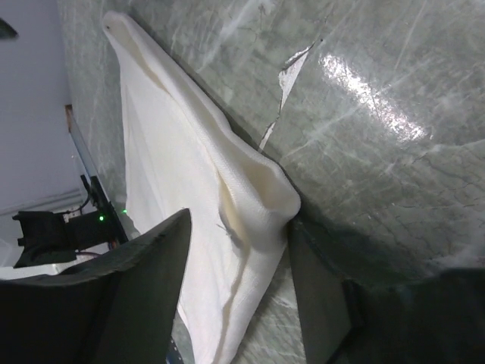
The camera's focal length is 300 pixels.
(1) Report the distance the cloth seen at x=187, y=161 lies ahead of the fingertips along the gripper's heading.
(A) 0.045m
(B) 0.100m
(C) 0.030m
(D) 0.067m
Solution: D
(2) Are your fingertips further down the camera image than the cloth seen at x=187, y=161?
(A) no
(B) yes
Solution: B
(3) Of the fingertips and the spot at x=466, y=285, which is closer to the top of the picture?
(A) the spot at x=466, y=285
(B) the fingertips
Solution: B
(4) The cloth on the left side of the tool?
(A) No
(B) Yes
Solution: B
